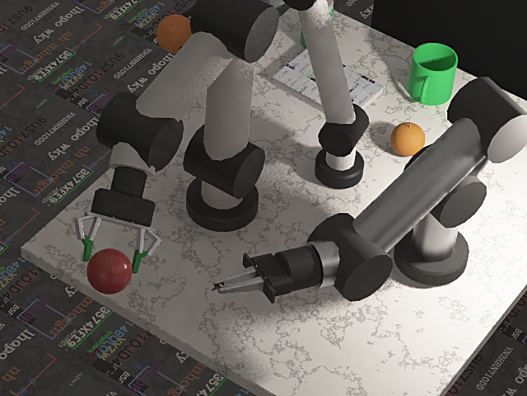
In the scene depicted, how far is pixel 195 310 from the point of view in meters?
2.814

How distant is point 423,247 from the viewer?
285.9 cm

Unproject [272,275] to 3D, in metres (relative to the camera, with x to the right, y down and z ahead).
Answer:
(0.014, 0.126, 2.612)

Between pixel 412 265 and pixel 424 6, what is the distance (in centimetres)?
105.2

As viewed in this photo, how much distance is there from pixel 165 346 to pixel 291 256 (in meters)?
1.277

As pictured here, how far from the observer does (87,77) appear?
14.776ft

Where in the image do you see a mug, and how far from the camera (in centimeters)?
[432, 73], 316.3 centimeters

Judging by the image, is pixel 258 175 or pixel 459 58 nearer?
pixel 258 175

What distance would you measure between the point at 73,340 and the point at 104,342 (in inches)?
2.97

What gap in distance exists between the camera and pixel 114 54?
4.582 metres

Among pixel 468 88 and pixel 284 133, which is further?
pixel 284 133

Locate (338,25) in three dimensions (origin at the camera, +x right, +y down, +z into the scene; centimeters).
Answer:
(16.0, -36.5, 338.6)

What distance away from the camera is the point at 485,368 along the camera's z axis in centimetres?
384.8

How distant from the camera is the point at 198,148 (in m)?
2.872

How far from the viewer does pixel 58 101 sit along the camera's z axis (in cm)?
442.8

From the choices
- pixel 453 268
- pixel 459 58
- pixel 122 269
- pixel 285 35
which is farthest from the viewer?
pixel 459 58

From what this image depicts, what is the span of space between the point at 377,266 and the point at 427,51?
72.0 cm

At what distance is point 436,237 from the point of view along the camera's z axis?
283.0cm
